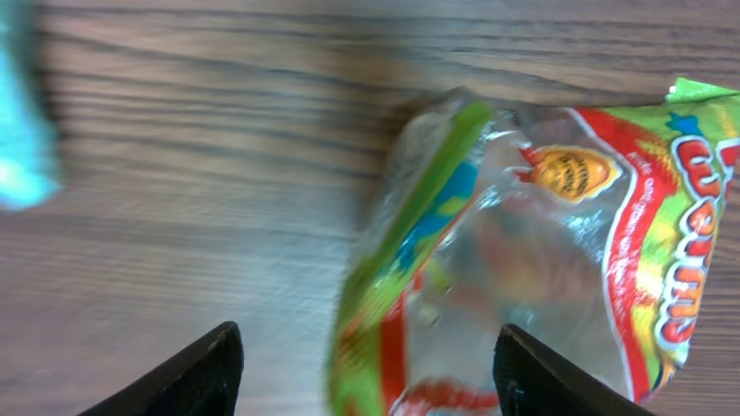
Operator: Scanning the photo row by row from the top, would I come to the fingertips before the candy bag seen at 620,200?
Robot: no
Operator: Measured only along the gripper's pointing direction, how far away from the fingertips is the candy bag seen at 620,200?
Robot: 1.3 in
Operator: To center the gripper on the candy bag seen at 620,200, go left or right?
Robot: right
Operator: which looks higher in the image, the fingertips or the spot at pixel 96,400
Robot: the fingertips
